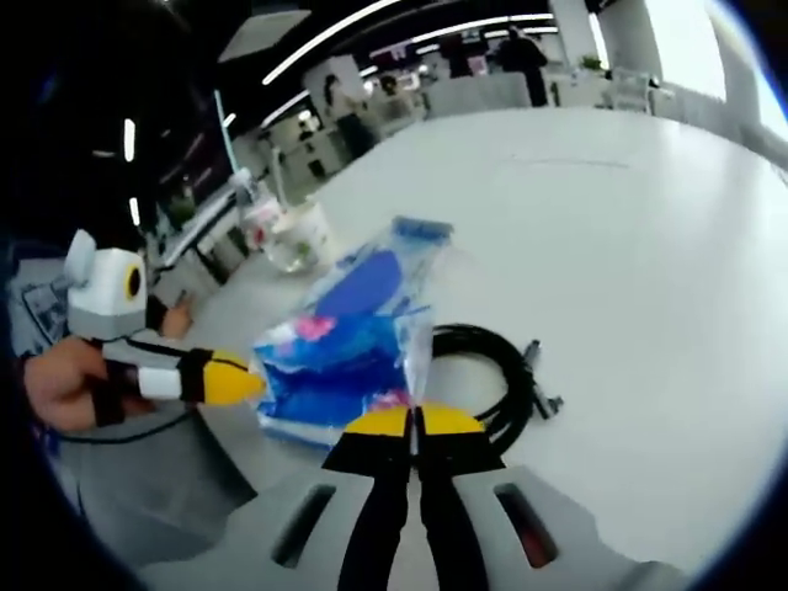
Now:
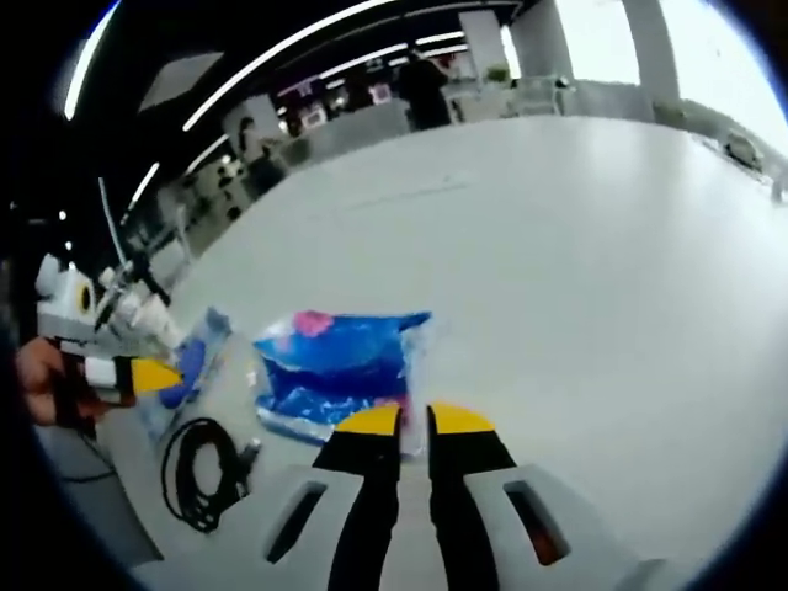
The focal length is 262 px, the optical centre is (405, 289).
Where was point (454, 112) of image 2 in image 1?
[552, 94]
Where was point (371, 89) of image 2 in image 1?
[468, 59]
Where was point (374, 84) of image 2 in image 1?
[470, 55]
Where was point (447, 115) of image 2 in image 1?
[545, 95]
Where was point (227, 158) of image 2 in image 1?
[306, 113]
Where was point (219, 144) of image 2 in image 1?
[299, 100]
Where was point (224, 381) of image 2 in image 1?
[445, 289]
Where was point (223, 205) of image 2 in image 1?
[303, 157]
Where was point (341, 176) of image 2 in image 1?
[484, 133]
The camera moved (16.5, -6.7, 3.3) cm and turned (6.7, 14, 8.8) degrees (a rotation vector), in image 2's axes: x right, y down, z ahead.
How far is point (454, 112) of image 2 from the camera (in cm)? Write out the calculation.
Match in image 1: (552, 94)
Lens distortion: too large to triangulate
Depth ≈ 236.8 cm
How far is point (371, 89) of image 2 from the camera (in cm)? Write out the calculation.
Match in image 1: (468, 59)
Lens distortion: too large to triangulate
Depth ≈ 250.4 cm
